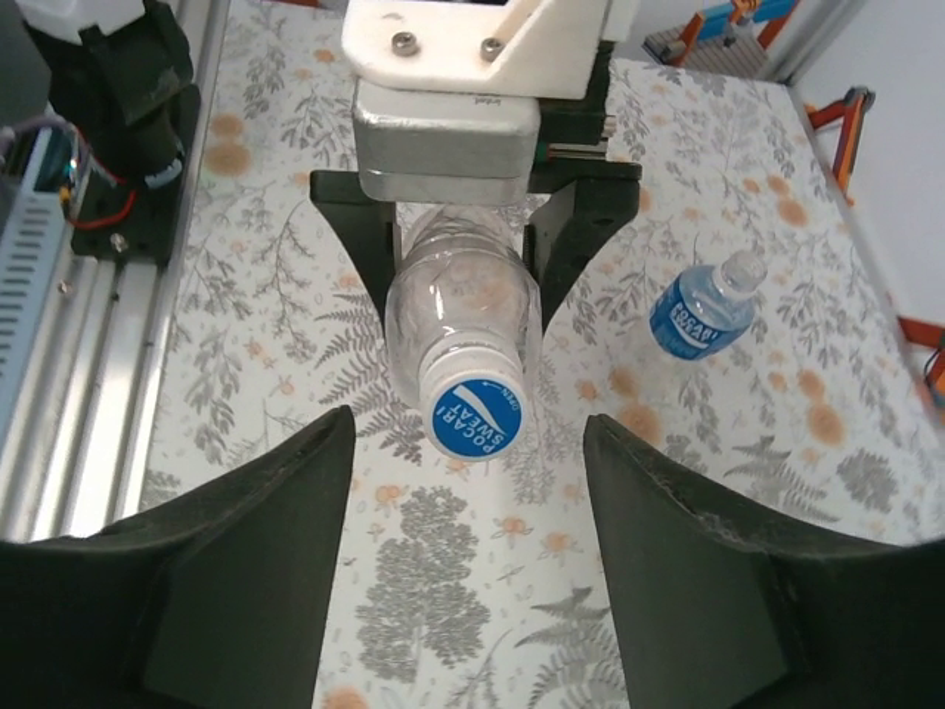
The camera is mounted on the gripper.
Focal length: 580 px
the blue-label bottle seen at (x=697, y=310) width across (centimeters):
6.3
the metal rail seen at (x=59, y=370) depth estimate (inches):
16.2
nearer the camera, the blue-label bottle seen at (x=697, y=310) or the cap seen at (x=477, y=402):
cap
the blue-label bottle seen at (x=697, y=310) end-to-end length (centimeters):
9.2
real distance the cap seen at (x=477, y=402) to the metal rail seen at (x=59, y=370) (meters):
0.393
